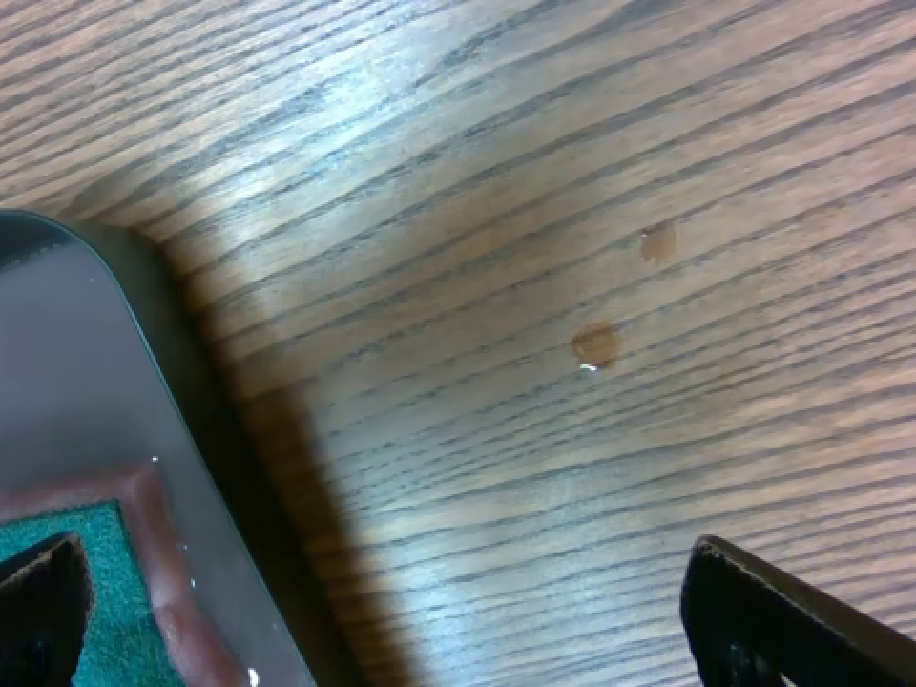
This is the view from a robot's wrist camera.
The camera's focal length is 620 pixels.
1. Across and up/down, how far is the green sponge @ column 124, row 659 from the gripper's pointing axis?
Left 7.3 cm, down 8.3 cm.
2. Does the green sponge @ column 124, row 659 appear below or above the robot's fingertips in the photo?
Below.
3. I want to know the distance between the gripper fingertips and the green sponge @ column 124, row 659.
12.0 cm.
